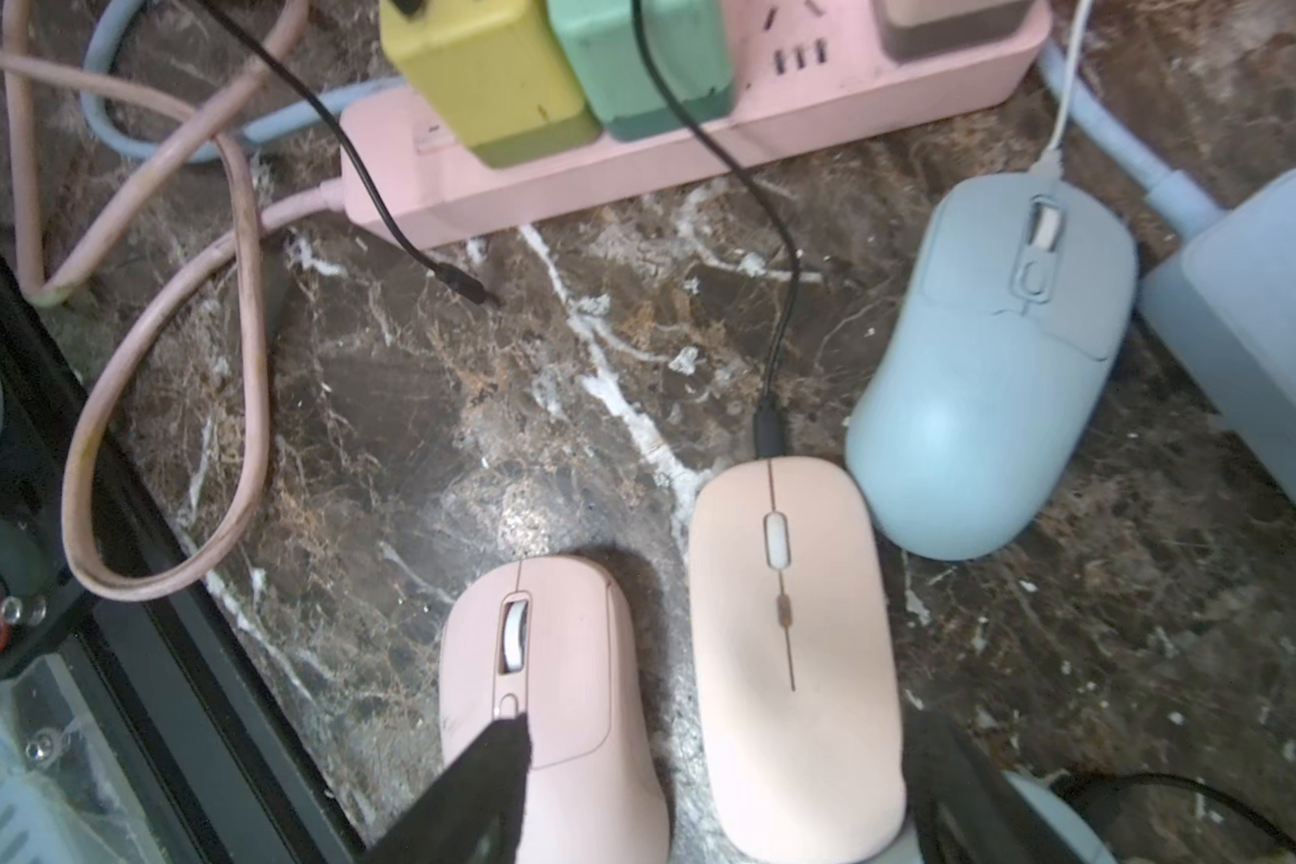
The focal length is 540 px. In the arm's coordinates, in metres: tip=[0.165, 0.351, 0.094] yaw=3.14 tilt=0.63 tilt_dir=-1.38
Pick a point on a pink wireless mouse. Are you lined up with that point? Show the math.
Pink wireless mouse: at (792, 630)
Going straight down, the gripper lands at: (748, 663)
Error right in the picture ≈ 0.013 m
Error up in the picture ≈ 0.009 m
Picture right, in the arm's axes = (cos(yaw), sin(yaw)) = (cos(3.14), sin(3.14)) = (-1.000, 0.002)
Picture up, in the arm's axes = (-sin(yaw), cos(yaw)) = (-0.002, -1.000)
Move = error right * picture right + error up * picture up = 0.013 * (-1.000, 0.002) + 0.009 * (-0.002, -1.000) = (-0.013, -0.009) m
Goal = tip + move = (0.165, 0.351) + (-0.013, -0.009) = (0.152, 0.342) m
Distance to move = sqrt((-0.013)^2 + (-0.009)^2) = 0.016 m
Lined up (within 0.02 m)? 0.016 < 0.02, so yes
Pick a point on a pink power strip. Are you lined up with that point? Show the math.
Pink power strip: at (824, 91)
Going straight down, the gripper lands at: (748, 663)
Error right in the picture ≈ 0.025 m
Error up in the picture ≈ 0.157 m
Picture right, in the arm's axes = (cos(yaw), sin(yaw)) = (cos(3.14), sin(3.14)) = (-1.000, 0.002)
Picture up, in the arm's axes = (-sin(yaw), cos(yaw)) = (-0.002, -1.000)
Move = error right * picture right + error up * picture up = 0.025 * (-1.000, 0.002) + 0.157 * (-0.002, -1.000) = (-0.025, -0.157) m
Goal = tip + move = (0.165, 0.351) + (-0.025, -0.157) = (0.140, 0.194) m
Distance to move = sqrt((-0.025)^2 + (-0.157)^2) = 0.159 m
Lined up (within 0.02 m)? 0.159 >= 0.02, so no
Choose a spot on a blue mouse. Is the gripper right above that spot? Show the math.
Blue mouse: at (979, 399)
Going straight down, the gripper lands at: (748, 663)
Error right in the picture ≈ 0.062 m
Error up in the picture ≈ 0.067 m
Picture right, in the arm's axes = (cos(yaw), sin(yaw)) = (cos(3.14), sin(3.14)) = (-1.000, 0.002)
Picture up, in the arm's axes = (-sin(yaw), cos(yaw)) = (-0.002, -1.000)
Move = error right * picture right + error up * picture up = 0.062 * (-1.000, 0.002) + 0.067 * (-0.002, -1.000) = (-0.062, -0.067) m
Goal = tip + move = (0.165, 0.351) + (-0.062, -0.067) = (0.103, 0.284) m
Distance to move = sqrt((-0.062)^2 + (-0.067)^2) = 0.091 m
Lined up (within 0.02 m)? 0.091 >= 0.02, so no
